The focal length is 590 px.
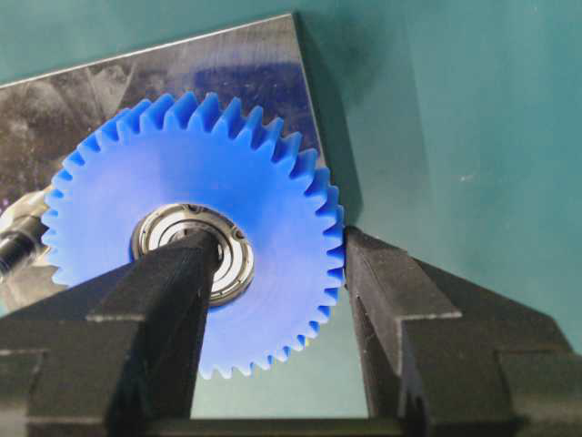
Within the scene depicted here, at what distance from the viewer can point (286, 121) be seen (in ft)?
0.70

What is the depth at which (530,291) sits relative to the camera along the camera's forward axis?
26.3cm

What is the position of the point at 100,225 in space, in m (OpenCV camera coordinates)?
(-0.048, 0.000, 0.153)

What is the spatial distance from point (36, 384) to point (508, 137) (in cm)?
20.6

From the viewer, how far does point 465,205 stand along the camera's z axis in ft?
0.81

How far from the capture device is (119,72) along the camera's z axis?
0.693 ft

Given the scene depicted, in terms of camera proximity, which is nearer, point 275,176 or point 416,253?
point 275,176

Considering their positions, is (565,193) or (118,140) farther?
(565,193)

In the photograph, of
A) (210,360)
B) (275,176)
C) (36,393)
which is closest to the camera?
(36,393)

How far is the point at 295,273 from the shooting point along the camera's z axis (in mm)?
155

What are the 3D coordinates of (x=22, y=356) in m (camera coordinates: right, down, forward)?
(-0.036, 0.018, 0.080)

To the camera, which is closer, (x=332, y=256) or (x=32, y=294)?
(x=332, y=256)

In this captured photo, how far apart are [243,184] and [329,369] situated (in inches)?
6.52

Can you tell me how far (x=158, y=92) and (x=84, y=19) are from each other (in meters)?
0.04

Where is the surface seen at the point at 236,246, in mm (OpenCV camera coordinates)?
(-13, 5, 157)

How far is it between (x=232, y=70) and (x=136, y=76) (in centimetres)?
3.5

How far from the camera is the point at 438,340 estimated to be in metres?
0.08

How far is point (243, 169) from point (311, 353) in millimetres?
161

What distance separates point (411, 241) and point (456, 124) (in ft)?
0.18

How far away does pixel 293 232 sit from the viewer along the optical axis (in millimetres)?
150

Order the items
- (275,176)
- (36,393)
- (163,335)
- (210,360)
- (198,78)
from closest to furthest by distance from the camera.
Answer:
(36,393)
(163,335)
(275,176)
(210,360)
(198,78)

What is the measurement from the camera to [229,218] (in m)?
0.15

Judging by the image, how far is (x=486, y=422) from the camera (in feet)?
0.26
